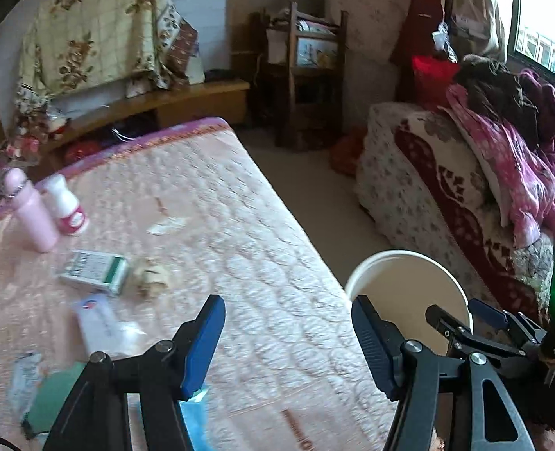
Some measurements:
Say the depth of point [369, 129].

About 0.814 m.

Say the depth of the white packet located at [99, 323].

About 0.184 m.

Say the depth of the pink quilted bench located at [217, 212].

About 0.365 m.

Say the depth of the crumpled paper ball located at [152, 276].

About 0.232 m.

